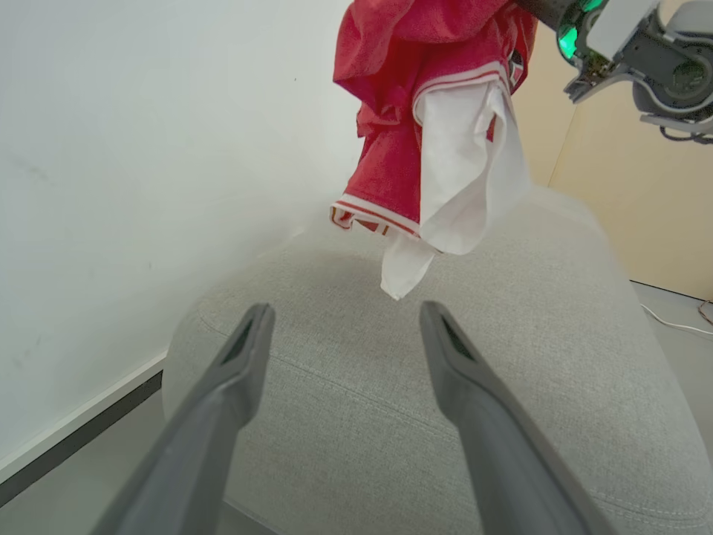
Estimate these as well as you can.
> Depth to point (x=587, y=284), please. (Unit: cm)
48.7 cm
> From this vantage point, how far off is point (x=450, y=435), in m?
0.300 m
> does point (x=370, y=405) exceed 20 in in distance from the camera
no
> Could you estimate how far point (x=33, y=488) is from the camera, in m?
0.483 m
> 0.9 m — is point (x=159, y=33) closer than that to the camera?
yes
